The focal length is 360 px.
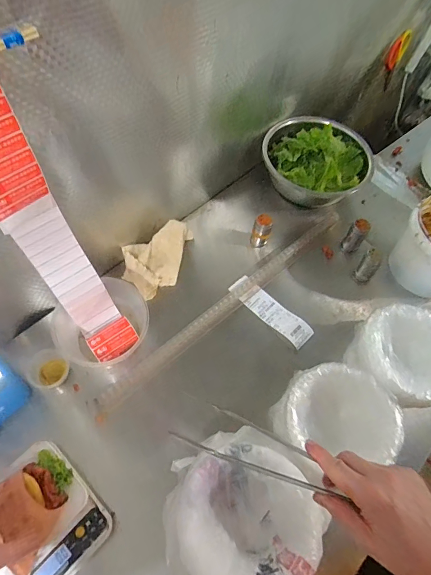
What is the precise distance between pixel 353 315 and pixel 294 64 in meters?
0.559

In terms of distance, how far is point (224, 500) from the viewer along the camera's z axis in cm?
56.0

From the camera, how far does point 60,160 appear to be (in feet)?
1.736

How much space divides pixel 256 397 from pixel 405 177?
70.4cm

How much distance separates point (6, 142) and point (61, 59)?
0.392 feet

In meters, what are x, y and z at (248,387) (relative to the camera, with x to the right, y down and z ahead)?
(0.063, 0.192, 0.687)

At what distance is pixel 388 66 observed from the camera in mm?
1013

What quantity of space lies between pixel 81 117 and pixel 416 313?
2.148 ft

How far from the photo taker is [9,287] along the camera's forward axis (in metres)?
0.639

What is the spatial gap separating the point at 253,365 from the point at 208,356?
9.1 centimetres

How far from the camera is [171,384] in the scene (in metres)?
0.668

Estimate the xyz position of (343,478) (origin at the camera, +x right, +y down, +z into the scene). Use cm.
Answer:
(13.1, 19.7, 36.8)

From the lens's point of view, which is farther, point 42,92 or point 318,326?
point 318,326

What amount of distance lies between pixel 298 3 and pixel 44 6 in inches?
19.93

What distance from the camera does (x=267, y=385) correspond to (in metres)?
0.694

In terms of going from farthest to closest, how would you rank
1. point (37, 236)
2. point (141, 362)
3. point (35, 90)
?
point (141, 362) → point (37, 236) → point (35, 90)

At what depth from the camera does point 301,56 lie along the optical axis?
767mm

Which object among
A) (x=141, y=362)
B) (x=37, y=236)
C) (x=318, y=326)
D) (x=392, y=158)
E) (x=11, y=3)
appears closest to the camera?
(x=11, y=3)

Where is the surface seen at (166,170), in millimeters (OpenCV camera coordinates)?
(-107, -253, 776)

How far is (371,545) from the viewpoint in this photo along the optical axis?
0.345 metres

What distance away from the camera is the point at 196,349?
0.717 meters

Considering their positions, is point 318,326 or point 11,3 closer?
point 11,3
